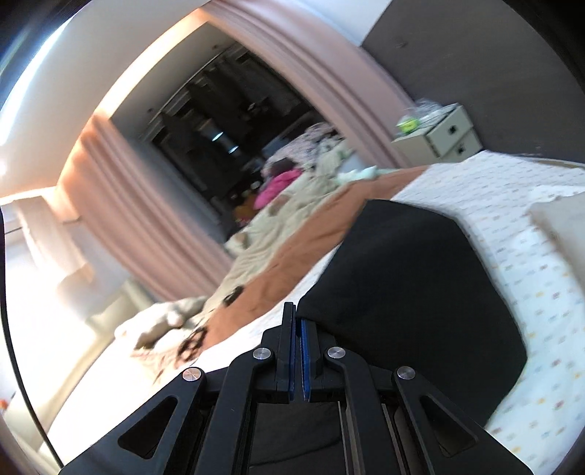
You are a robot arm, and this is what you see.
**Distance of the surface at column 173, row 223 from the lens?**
~147.0cm

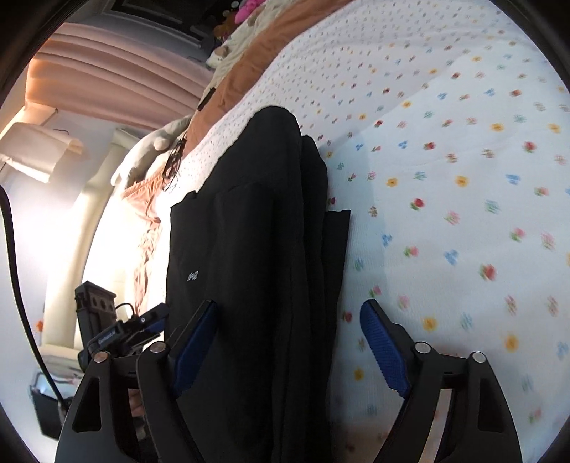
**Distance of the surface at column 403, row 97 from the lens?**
~13.1cm

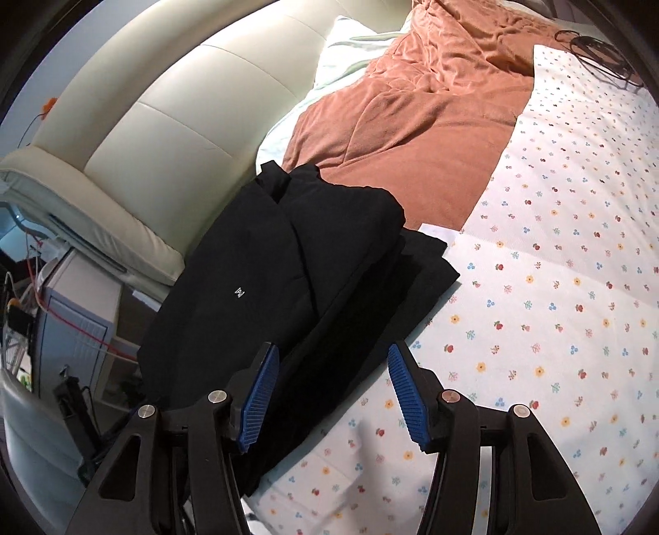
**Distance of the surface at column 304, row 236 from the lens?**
~21.3cm

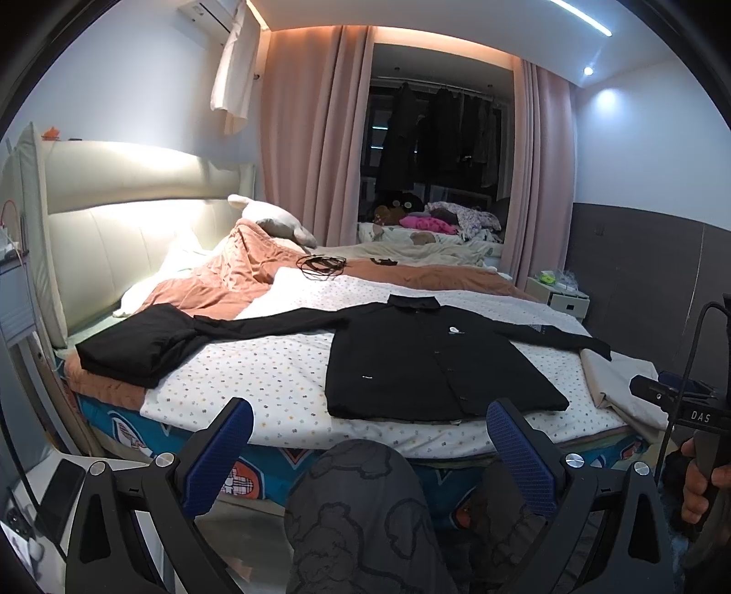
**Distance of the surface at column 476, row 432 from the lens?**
~44.1cm

